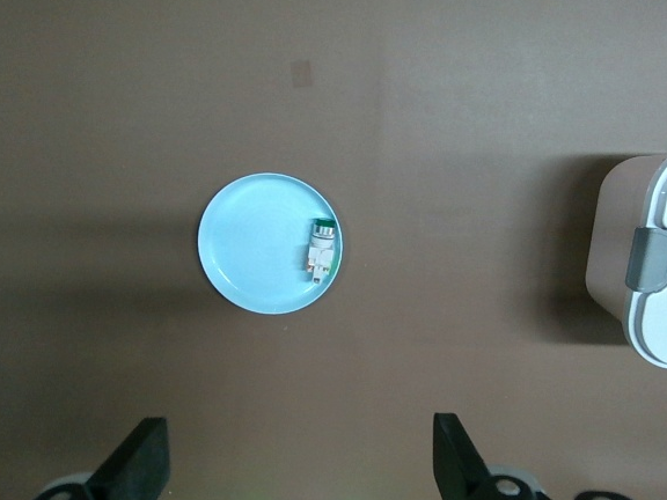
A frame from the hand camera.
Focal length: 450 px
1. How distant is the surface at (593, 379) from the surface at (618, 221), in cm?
25.8 cm
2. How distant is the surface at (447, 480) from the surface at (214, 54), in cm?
53.9 cm
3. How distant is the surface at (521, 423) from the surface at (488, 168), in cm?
37.4 cm
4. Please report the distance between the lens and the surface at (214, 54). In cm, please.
54.0 cm
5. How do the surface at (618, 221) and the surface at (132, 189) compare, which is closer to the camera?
the surface at (618, 221)
